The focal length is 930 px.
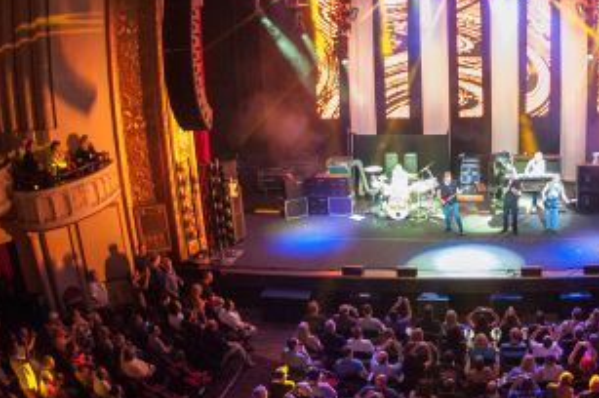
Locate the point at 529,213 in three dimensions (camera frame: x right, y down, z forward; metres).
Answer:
(4.19, 0.28, 16.52)

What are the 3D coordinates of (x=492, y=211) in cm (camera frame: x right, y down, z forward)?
(355, 24, 1678)

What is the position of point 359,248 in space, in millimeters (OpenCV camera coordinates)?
(1004, 813, 15271)

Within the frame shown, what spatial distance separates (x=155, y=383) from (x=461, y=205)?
748 centimetres

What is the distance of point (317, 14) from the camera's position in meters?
18.6

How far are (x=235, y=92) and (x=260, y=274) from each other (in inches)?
229

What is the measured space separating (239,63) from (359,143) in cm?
295

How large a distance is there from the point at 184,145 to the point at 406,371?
6.61 meters

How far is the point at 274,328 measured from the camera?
13873 mm

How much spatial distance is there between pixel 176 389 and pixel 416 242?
505 cm

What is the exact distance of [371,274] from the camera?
1400cm

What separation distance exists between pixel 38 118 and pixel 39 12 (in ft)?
5.03

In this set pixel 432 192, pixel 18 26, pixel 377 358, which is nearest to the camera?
pixel 377 358

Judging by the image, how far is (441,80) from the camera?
18.7 metres

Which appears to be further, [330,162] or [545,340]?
[330,162]

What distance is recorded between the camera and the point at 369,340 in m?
11.5

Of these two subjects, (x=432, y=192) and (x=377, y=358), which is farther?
(x=432, y=192)

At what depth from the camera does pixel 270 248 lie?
15.7m

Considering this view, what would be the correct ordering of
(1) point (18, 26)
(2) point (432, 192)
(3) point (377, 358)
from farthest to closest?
(2) point (432, 192) → (1) point (18, 26) → (3) point (377, 358)

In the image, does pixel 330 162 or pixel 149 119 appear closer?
pixel 149 119

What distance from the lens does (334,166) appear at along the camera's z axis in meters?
18.0

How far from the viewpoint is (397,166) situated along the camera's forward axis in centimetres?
1720

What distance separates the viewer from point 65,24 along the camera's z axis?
46.7 ft
